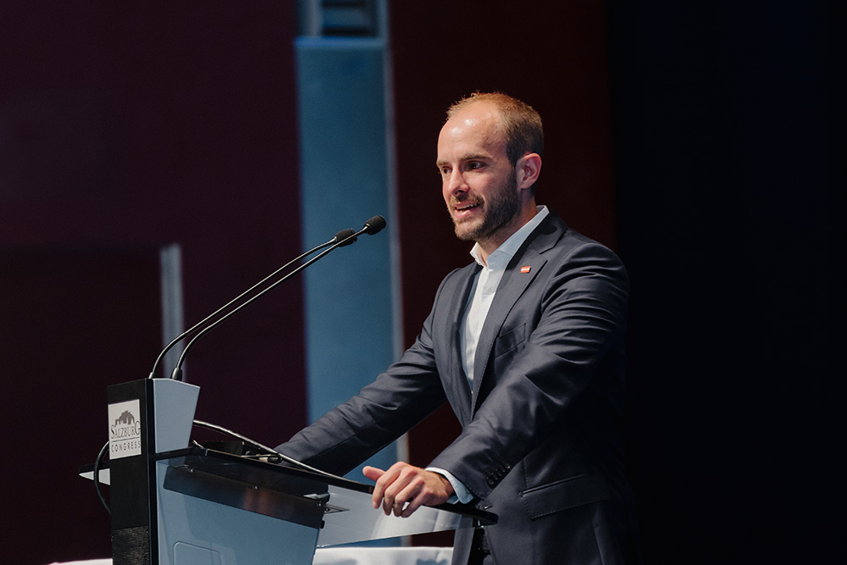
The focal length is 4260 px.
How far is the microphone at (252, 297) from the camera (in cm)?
611.8
